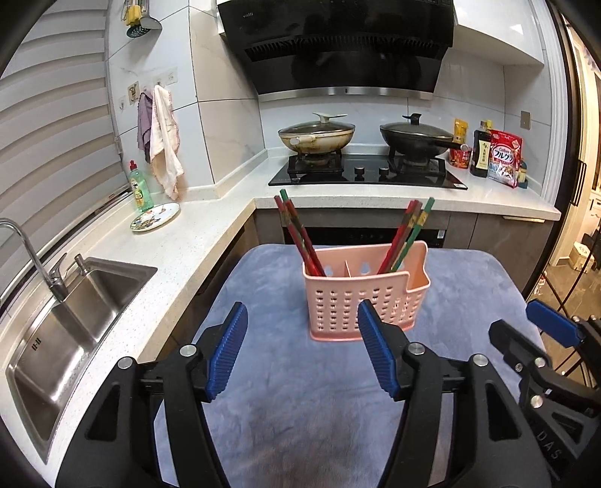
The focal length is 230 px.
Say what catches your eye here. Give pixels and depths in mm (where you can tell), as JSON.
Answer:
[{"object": "lidded cream wok", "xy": [316, 137], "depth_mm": 779}, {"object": "cereal bag", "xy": [504, 158]}, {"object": "patterned plate", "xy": [155, 222], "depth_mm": 674}, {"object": "green detergent bottle", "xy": [138, 188], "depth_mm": 753}, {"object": "steel sink", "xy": [64, 334]}, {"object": "hob", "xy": [366, 175], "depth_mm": 832}]

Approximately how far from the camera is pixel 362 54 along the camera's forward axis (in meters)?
0.734

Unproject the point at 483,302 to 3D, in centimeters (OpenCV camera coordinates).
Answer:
(38.5, 12.4, 36.4)

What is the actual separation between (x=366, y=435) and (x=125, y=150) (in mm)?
1170

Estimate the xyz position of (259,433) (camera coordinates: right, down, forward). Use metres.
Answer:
(-0.057, 0.259, 0.233)

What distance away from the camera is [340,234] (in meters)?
0.791

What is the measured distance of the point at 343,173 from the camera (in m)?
0.870

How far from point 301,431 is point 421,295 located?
26.2 centimetres

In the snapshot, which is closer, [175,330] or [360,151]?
[175,330]

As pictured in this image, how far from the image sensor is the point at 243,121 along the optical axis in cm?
93.3

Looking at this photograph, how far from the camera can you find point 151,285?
422 mm

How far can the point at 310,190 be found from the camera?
0.762m

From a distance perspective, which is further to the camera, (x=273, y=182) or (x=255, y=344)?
(x=273, y=182)

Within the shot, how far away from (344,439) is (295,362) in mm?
149

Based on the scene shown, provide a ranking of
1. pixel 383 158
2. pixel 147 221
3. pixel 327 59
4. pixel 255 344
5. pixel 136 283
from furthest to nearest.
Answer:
pixel 383 158 > pixel 327 59 > pixel 147 221 > pixel 136 283 > pixel 255 344

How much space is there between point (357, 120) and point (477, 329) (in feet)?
3.591

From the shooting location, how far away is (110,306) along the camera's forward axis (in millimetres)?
536

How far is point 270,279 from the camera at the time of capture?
498mm
